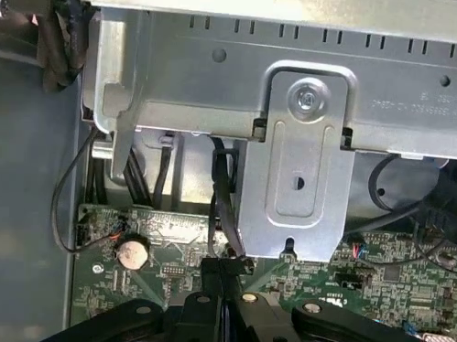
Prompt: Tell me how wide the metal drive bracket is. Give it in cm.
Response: 5.0

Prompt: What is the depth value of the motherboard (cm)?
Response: 25.7

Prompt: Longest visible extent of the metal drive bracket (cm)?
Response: 7.3

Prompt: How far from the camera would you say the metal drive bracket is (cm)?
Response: 16.1

